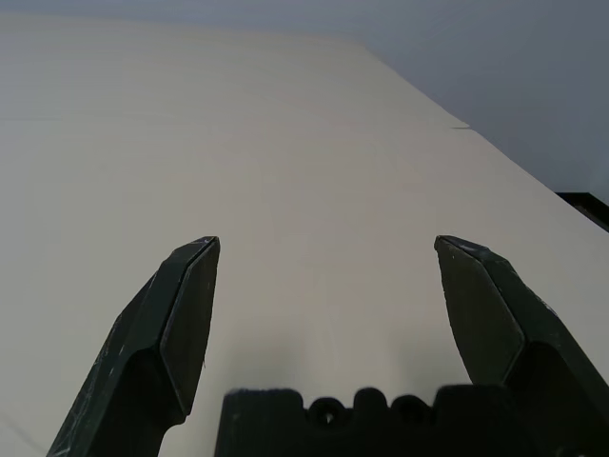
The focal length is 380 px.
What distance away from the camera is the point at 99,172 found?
269 millimetres

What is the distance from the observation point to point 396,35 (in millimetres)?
817

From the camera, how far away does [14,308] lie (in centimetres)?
16.7

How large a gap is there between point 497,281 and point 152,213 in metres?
0.203

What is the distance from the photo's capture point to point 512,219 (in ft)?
0.896

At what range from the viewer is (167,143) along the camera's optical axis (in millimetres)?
318

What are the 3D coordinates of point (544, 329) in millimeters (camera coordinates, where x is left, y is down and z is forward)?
(-50, 20, 75)

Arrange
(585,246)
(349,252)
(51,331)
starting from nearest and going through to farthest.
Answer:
(51,331)
(349,252)
(585,246)

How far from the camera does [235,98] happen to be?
430 millimetres

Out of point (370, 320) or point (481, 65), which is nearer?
point (370, 320)

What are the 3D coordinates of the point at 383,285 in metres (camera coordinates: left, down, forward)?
(-0.046, 0.030, 0.203)

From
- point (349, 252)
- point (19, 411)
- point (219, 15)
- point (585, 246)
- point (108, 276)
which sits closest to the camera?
point (19, 411)

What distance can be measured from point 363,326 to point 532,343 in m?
0.109

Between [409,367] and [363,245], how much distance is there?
0.278 ft

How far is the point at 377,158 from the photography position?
0.337 m

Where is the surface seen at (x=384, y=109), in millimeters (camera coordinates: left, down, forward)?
(-103, -142, 447)

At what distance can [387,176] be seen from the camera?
1.012 ft

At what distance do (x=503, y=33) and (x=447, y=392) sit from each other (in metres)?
1.041

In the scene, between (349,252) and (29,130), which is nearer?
(349,252)

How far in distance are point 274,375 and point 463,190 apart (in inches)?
8.90

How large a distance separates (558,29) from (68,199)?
1.097 m

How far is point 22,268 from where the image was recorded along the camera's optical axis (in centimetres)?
18.7

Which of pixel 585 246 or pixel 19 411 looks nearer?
pixel 19 411
